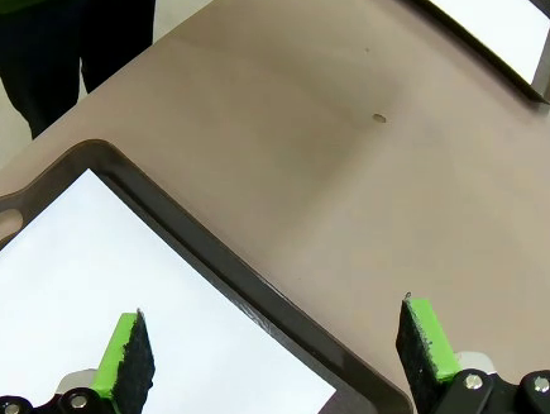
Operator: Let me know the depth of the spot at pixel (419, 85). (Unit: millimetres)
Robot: About 533 mm from the camera.
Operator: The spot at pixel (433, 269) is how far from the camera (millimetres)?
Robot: The camera is 450 mm from the spot at pixel (433, 269).
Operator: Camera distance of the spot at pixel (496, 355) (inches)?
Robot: That's 17.1 in.
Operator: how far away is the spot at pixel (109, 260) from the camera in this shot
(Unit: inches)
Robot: Close to 14.7 in.
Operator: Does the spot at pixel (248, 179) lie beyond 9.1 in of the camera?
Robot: yep
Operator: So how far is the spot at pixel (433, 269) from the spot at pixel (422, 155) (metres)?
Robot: The distance is about 0.130 m.
